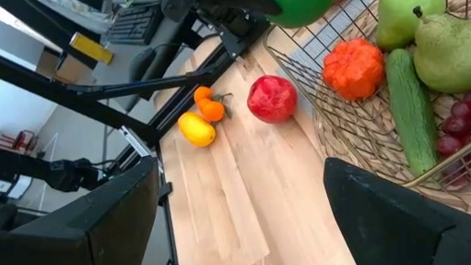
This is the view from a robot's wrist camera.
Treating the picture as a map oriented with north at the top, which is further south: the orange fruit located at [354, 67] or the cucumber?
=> the cucumber
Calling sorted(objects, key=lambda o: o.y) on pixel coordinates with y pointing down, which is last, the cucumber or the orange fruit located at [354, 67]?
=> the cucumber
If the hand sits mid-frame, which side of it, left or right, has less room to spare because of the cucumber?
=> right
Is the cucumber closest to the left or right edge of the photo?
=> right
